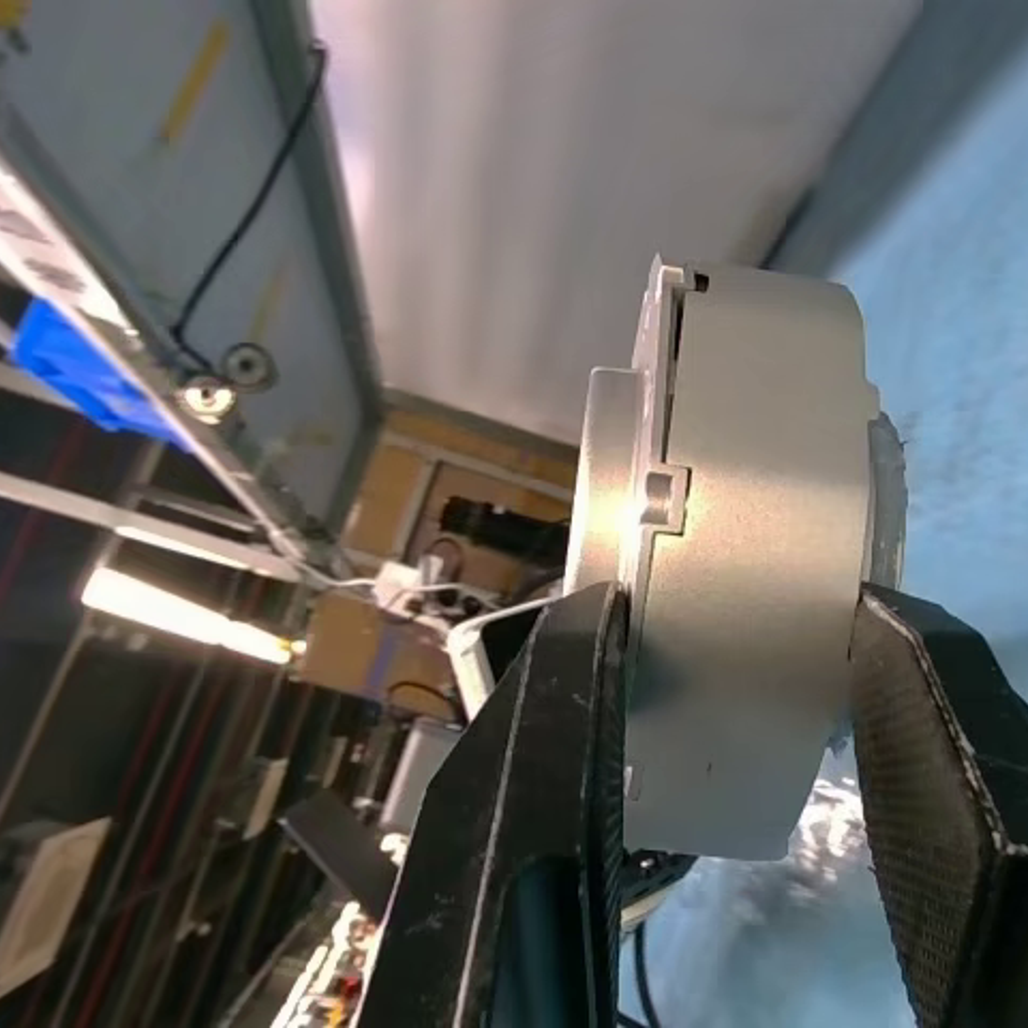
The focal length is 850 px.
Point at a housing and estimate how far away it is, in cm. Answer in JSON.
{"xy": [759, 470], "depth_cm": 9.7}
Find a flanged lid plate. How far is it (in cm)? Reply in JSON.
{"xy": [617, 491], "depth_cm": 10.3}
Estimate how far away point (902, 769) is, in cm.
7.8
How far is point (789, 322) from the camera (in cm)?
10.6
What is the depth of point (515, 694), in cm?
7.5
